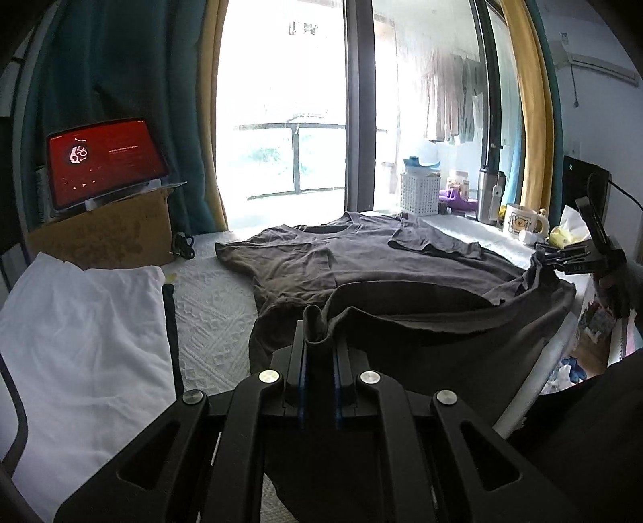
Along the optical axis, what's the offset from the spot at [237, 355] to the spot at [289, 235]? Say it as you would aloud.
Eleven inches
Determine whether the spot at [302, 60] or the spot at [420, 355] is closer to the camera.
The spot at [420, 355]
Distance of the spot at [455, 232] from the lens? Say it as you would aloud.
Twenty-one inches
